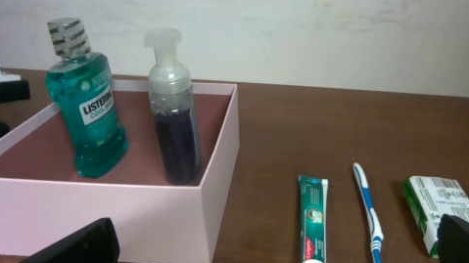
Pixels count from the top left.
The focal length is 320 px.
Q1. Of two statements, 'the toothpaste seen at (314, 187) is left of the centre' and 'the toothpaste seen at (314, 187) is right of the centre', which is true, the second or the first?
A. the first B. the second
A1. B.

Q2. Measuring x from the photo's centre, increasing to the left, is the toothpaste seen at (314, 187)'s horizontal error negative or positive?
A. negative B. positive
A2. A.

